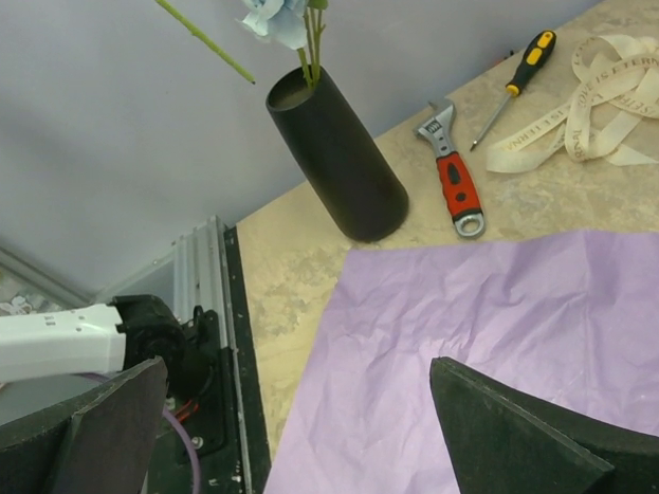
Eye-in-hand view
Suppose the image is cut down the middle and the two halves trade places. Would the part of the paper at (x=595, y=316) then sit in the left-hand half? yes
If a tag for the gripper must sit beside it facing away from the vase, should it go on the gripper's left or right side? left
